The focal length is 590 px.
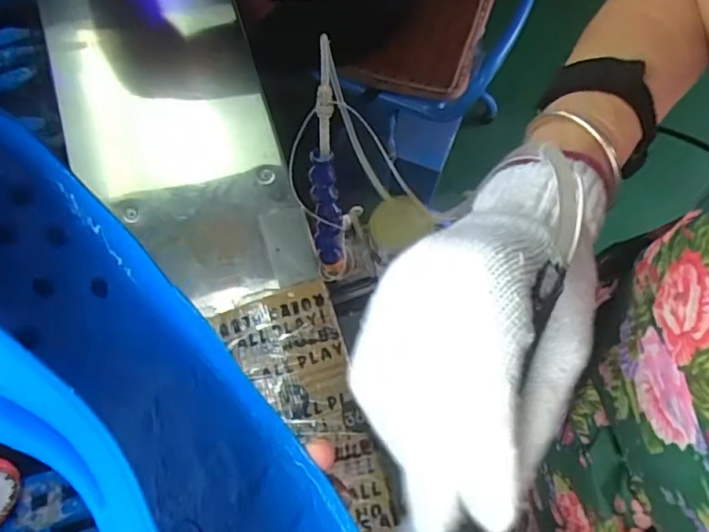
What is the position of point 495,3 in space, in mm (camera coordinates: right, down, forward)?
(268, -499, 1123)

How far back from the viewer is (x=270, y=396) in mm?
592

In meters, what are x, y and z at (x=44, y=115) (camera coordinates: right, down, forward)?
(-0.410, -0.199, 0.786)

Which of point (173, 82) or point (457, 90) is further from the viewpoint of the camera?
point (457, 90)

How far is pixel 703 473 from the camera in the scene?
206 mm

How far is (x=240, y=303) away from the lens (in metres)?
0.63

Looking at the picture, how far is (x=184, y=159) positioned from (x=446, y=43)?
23.01 inches

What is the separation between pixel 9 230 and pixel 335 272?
44.3 centimetres

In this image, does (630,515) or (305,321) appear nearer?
(630,515)

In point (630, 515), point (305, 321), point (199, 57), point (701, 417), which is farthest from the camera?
point (199, 57)

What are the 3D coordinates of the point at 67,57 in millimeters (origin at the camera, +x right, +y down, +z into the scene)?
(-558, -404, 1156)

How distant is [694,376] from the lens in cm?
19.8

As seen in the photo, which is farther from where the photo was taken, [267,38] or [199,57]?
[267,38]

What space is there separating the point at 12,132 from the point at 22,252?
4.1 centimetres

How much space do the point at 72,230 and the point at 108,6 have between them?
661mm

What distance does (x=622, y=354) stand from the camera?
0.26 metres

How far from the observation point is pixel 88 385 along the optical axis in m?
0.20

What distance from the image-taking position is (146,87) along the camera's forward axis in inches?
34.30

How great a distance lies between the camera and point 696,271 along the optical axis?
0.20 m

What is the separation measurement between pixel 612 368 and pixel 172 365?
0.623 feet

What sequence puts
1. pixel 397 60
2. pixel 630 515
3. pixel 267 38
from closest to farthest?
pixel 630 515, pixel 267 38, pixel 397 60

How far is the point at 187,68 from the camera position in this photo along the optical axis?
2.759ft

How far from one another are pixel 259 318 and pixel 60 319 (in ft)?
1.38
